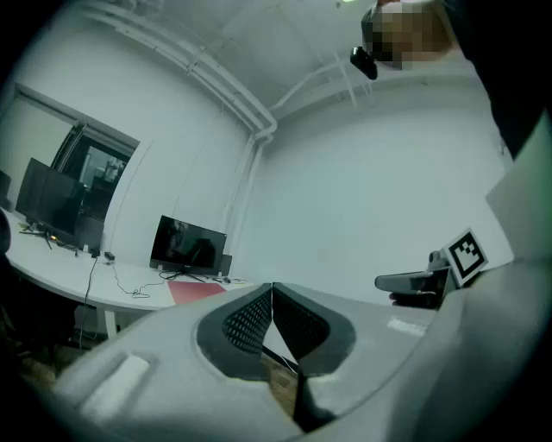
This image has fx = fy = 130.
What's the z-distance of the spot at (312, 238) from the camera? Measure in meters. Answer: 1.23 meters
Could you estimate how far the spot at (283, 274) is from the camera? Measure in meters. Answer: 1.30 meters
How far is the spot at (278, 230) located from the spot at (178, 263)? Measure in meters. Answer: 1.06 meters
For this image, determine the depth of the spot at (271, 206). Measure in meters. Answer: 1.71 meters
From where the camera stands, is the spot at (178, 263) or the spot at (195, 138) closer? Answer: the spot at (178, 263)
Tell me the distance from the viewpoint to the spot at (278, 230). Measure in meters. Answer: 1.52 meters
